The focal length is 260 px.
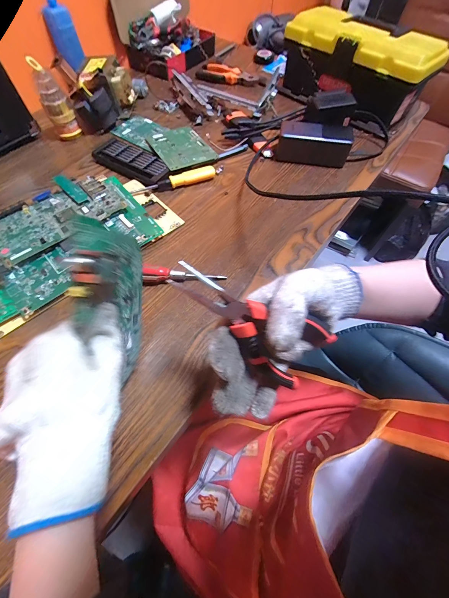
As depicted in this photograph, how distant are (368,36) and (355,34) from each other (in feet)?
0.078

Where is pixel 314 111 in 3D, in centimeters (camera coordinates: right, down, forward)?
(16.2, -33.7, 47.3)

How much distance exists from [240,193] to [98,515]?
1.498ft

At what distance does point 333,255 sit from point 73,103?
108.7 centimetres

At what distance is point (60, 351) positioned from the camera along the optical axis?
7.00 inches

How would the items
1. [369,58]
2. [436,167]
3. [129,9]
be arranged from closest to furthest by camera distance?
[369,58] → [129,9] → [436,167]

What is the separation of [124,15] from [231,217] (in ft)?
1.866

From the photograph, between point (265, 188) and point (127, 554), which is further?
point (127, 554)

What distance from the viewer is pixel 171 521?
0.433 meters

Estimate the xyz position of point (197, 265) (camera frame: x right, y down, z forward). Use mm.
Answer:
(-40, -50, 387)

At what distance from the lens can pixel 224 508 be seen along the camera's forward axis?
37.7cm

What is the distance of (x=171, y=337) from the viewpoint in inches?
13.03

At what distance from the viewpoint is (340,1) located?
1.069 metres

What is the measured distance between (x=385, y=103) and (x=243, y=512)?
0.752 meters

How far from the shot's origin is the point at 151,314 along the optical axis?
34.7 centimetres

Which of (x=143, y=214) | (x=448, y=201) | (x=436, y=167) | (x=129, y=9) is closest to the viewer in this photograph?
(x=143, y=214)

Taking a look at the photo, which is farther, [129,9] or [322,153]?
[129,9]

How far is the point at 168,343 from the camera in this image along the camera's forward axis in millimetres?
327

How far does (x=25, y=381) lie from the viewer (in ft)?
0.547

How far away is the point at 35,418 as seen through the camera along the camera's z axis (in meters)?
0.159

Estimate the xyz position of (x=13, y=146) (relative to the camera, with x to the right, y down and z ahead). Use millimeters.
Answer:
(-395, -287, 494)

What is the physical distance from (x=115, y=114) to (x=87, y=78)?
2.76 inches

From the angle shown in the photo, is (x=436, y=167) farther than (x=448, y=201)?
No
